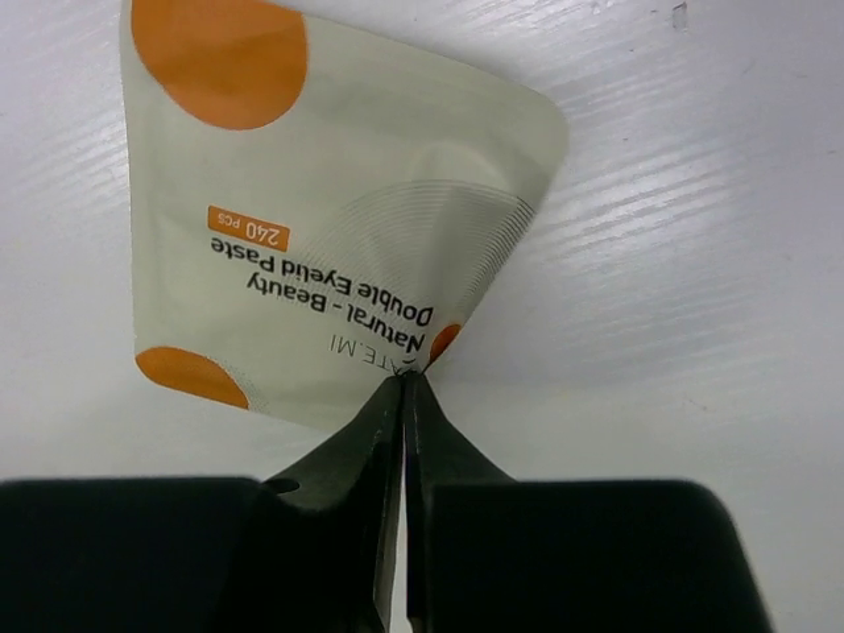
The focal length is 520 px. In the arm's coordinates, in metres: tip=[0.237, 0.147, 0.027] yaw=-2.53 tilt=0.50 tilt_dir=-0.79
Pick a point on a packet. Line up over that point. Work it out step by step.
Packet: at (317, 224)
Spot straight below the gripper: (409, 374)
Error right in the picture: about -0.022 m
Error up in the picture: about 0.046 m
Picture right, in the arm's axes = (cos(yaw), sin(yaw)) = (cos(-2.53), sin(-2.53)) = (-0.819, -0.574)
Picture up, in the arm's axes = (-sin(yaw), cos(yaw)) = (0.574, -0.819)
Move = error right * picture right + error up * picture up = -0.022 * (-0.819, -0.574) + 0.046 * (0.574, -0.819) = (0.044, -0.025) m
Target = tip + move = (0.237, 0.147) + (0.044, -0.025) = (0.281, 0.122) m
Length of the move = sqrt(0.044^2 + (-0.025)^2) = 0.051 m
Lined up already (within 0.02 m)? 0.051 >= 0.02, so no
